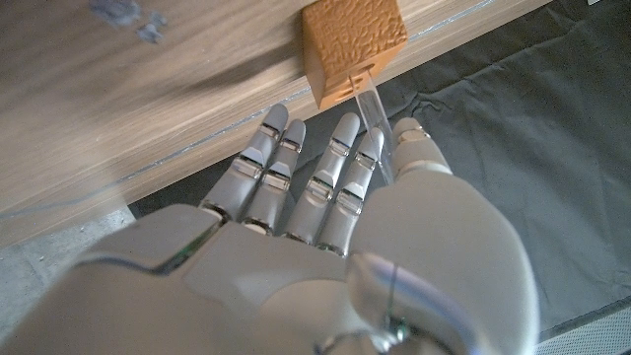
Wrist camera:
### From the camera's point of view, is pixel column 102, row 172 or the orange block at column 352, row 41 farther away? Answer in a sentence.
Between the orange block at column 352, row 41 and pixel column 102, row 172, the object deeper in the scene is pixel column 102, row 172.

